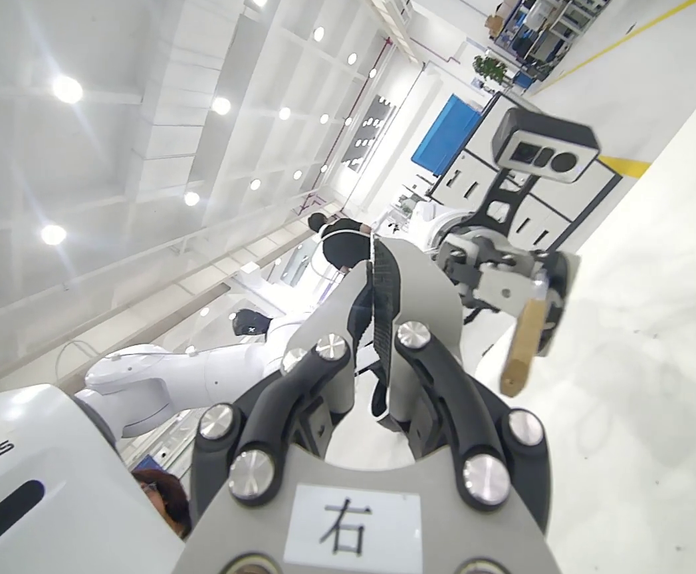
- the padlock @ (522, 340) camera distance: 0.5 ft
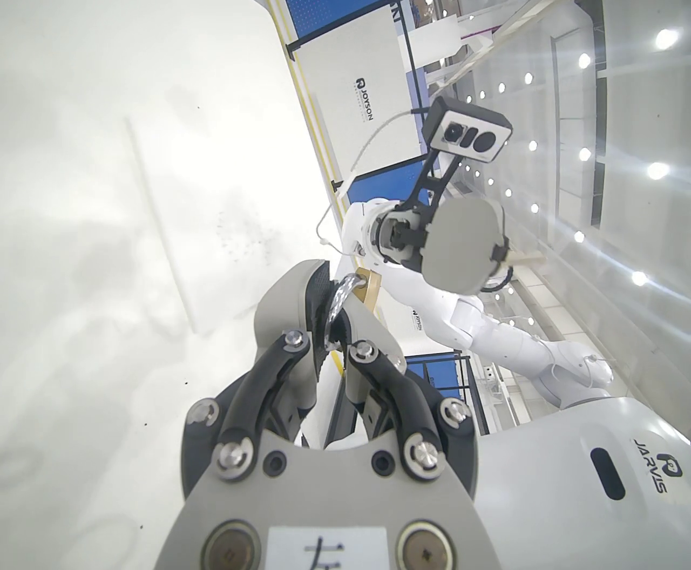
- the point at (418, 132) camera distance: 8.4 ft
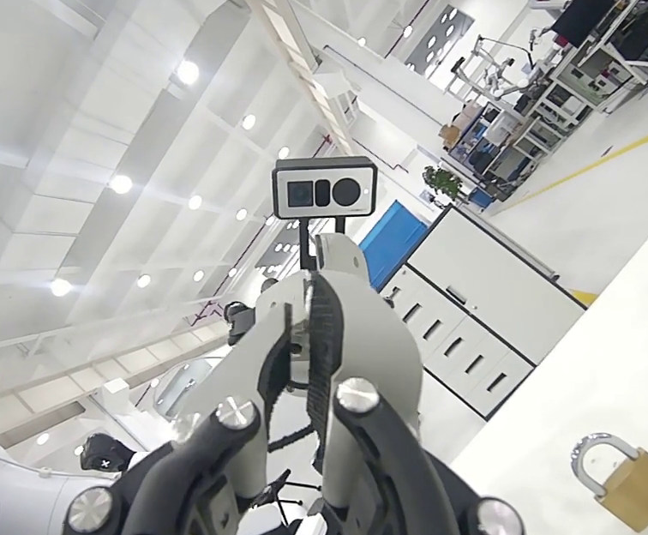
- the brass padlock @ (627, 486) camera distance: 0.8 ft
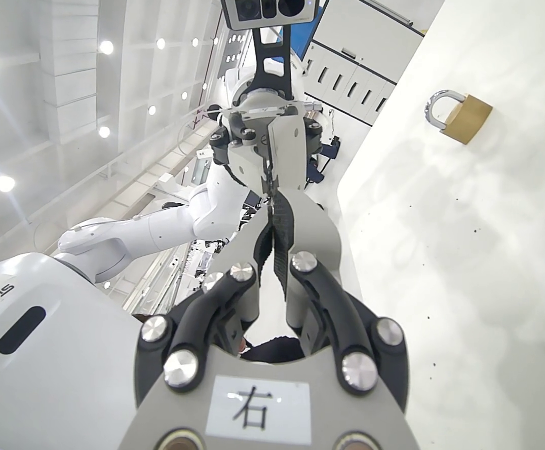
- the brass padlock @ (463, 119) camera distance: 0.8 ft
